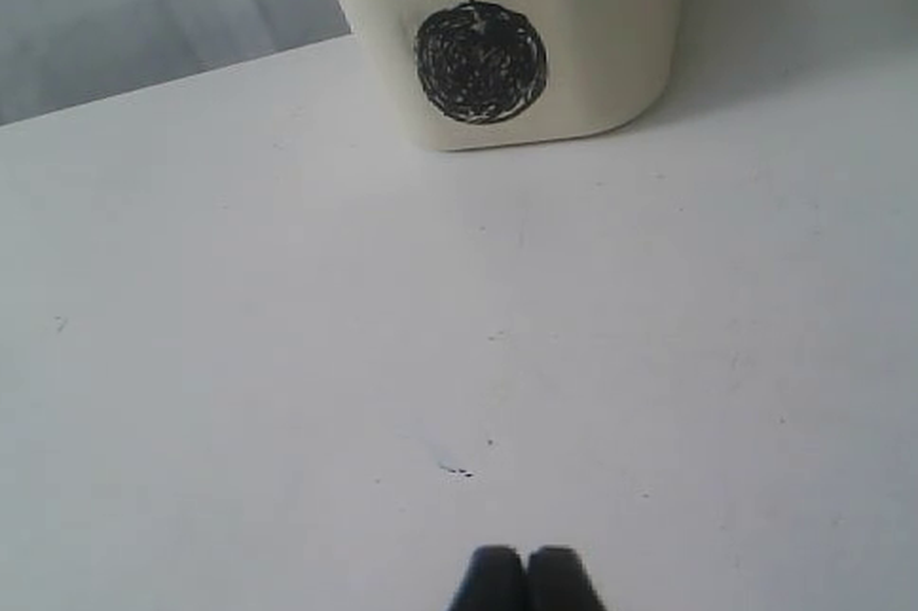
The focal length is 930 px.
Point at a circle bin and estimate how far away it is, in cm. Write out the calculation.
Pixel: (497, 48)
Endpoints: (368, 51), (672, 51)
Span in pixels = 672 - 368 = 304 px
Physical span: about 15.3 cm
Distance = focal length * physical span / span in pixels = 930 * 15.3 / 304 = 46.8 cm
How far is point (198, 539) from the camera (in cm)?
33.2
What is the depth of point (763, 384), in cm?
32.4
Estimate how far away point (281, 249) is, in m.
0.476
